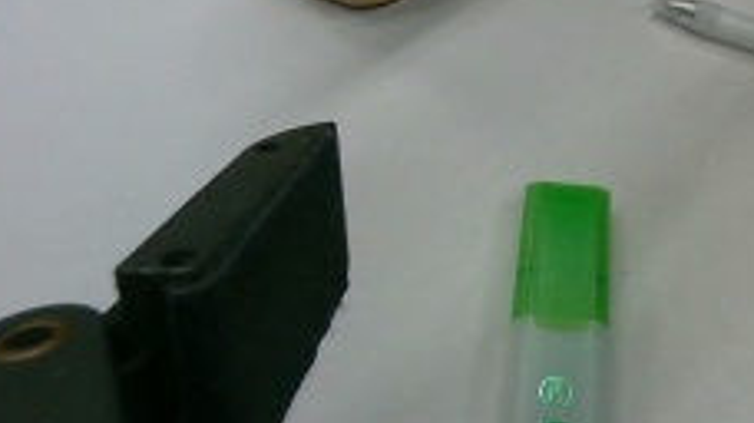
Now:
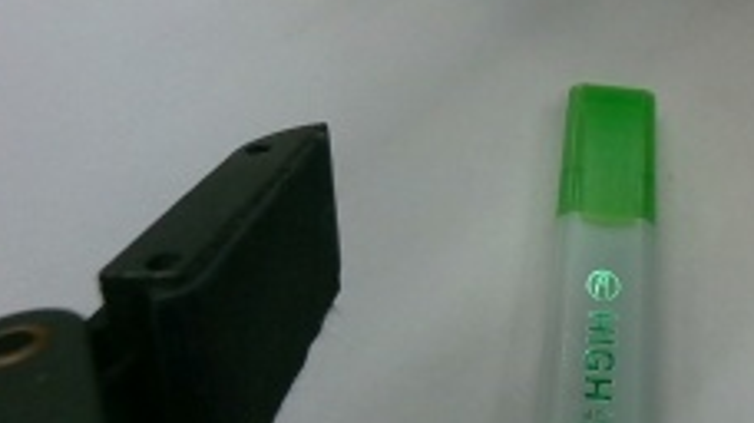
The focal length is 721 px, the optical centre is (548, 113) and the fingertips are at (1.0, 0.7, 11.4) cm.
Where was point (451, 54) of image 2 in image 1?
[412, 148]
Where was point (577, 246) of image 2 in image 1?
[530, 350]
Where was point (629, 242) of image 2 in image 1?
[582, 346]
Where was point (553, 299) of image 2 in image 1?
[507, 401]
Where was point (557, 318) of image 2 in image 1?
out of view
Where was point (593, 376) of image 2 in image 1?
out of view
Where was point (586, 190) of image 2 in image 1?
[540, 292]
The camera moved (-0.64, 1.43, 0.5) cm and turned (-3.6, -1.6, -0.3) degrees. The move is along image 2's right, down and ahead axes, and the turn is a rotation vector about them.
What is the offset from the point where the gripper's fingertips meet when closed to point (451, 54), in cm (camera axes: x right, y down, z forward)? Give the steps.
Match in image 1: (412, 148)
Lens distortion: small
Corrected for the turn = (412, 148) rotated by (3.6, 1.6, 0.3) degrees = (433, 102)
Shift in y = 102 - 54 = 48 px
Pixels from centre = 102 - 113 = -11 px
Depth = (focal length * move down - pixels from centre * move ahead) / shift = (721 * 1.43 - (-11) * 0.5) / 48 = (1031.03 - (-5.5)) / 48 = 1036.53 / 48 = 21.6 cm
Right of the camera = (x - centre x) * depth / focal length = (451 - 548) * 21.6 / 721 = -2.9 cm
Down from the camera = (y - centre y) * depth / focal length = (54 - 113) * 21.6 / 721 = -1.8 cm
From the fingertips = (right, down, depth) - fingertips = (-2.9, -1.8, 21.6) - (1.0, 0.7, 11.4) = (-3.9, -2.5, 10.2) cm
Between the fingers? no
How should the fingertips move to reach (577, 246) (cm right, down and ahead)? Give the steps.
Match in image 1: (530, 350)
Lens distortion: small
Corrected for the turn = (530, 350) rotated by (3.6, 1.6, 0.3) degrees = (549, 301)
Shift in y = 301 - 246 = 55 px
Pixels from centre = 301 - 113 = 188 px
Depth = (focal length * move down - pixels from centre * move ahead) / shift = (721 * 1.43 - 188 * 0.5) / 55 = (1031.03 - 94) / 55 = 937.03 / 55 = 17.0 cm
Right of the camera = (x - centre x) * depth / focal length = (577 - 548) * 17.0 / 721 = 0.7 cm
Down from the camera = (y - centre y) * depth / focal length = (246 - 113) * 17.0 / 721 = 3.1 cm
From the fingertips = (right, down, depth) - fingertips = (0.7, 3.1, 17.0) - (1.0, 0.7, 11.4) = (-0.3, 2.4, 5.6) cm
Between the fingers? no
